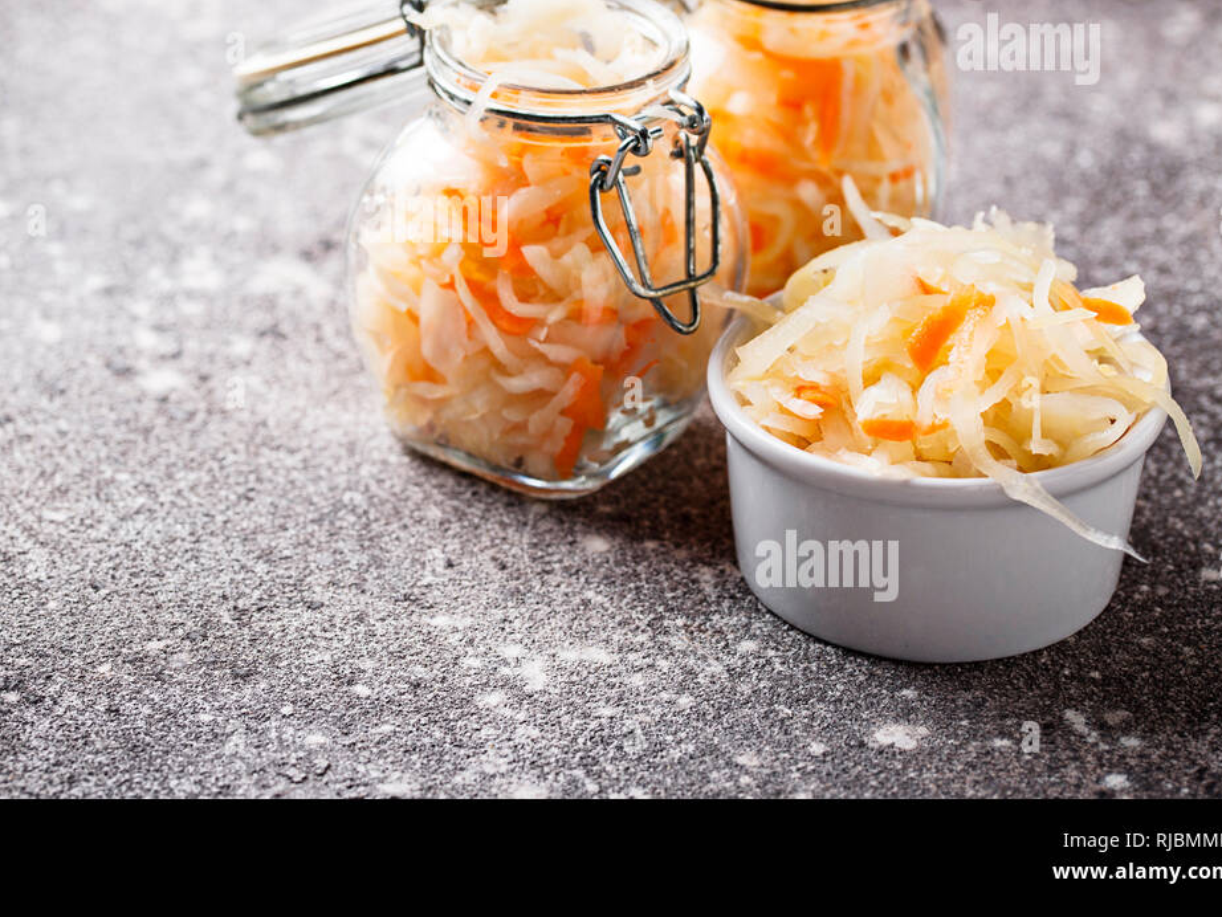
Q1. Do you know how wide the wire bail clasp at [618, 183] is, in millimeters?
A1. Roughly 25 millimeters

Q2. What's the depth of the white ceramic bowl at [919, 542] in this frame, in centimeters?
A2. Roughly 55.6 centimeters

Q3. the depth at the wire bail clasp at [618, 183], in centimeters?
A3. Roughly 57.5 centimeters

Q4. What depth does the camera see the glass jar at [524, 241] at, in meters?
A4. Roughly 0.586 meters

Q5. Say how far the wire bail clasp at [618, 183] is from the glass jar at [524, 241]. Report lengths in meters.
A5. Roughly 0.024 meters

